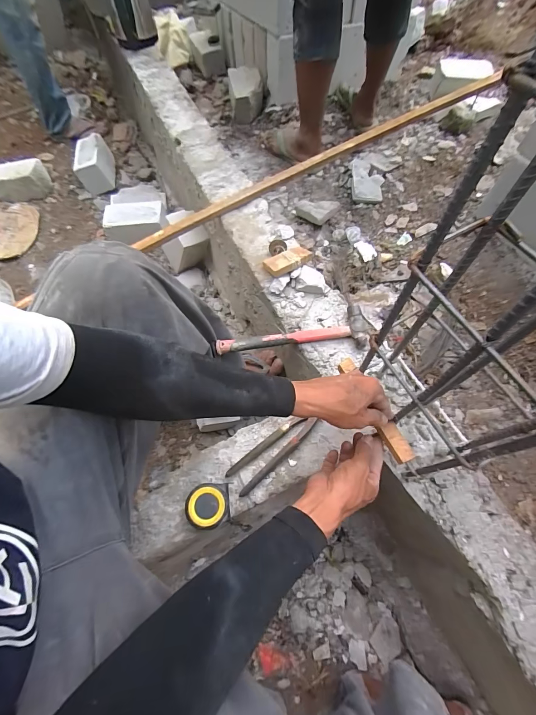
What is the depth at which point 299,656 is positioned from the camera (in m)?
0.675

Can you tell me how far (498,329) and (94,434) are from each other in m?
0.423

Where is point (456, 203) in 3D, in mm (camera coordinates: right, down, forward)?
(137, -111, 230)

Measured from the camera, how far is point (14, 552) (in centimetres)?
27.1

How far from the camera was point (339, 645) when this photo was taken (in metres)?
0.679

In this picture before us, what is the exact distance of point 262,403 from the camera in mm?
365

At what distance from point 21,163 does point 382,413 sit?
1423 mm

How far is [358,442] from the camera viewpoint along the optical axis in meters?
0.472

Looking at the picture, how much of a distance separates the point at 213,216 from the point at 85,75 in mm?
1299

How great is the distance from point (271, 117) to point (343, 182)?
0.403 meters

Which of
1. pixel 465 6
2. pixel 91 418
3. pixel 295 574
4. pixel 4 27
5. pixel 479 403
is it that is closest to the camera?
pixel 295 574

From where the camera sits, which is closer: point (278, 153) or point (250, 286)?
point (250, 286)

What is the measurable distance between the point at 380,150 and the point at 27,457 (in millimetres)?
1261

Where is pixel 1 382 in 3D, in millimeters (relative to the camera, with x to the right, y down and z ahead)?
(-199, 18, 236)

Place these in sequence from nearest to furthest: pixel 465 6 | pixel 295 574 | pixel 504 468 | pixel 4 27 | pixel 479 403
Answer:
1. pixel 295 574
2. pixel 504 468
3. pixel 479 403
4. pixel 4 27
5. pixel 465 6

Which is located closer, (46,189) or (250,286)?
(250,286)

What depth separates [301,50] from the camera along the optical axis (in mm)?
784

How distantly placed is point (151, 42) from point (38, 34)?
13.94 inches

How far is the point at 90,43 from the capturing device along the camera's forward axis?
4.551 ft

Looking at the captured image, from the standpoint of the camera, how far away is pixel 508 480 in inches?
27.13

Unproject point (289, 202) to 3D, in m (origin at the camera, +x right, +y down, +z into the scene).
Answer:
(0.071, -0.501, 1.024)

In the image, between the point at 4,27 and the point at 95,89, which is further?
the point at 95,89

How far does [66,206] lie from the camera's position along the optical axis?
1.180 metres
